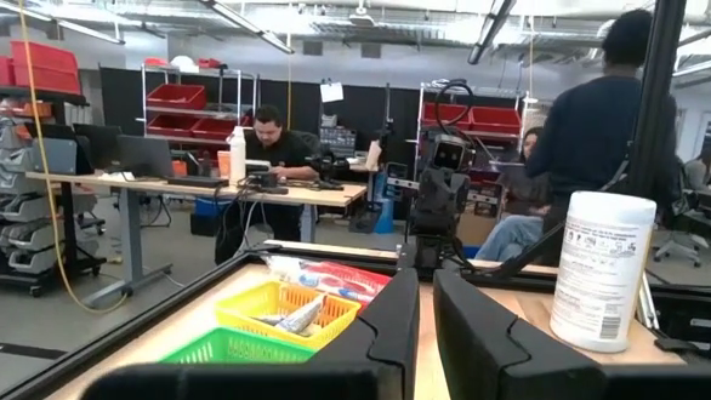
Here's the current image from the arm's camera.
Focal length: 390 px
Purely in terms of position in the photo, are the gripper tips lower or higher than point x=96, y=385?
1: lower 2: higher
2
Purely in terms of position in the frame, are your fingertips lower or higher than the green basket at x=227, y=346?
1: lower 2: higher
2
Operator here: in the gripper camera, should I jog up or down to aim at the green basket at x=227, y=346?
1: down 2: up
1
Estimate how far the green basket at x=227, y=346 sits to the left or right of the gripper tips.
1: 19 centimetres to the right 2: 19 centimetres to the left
2
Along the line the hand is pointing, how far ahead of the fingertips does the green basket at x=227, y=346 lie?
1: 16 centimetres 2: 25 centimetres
2
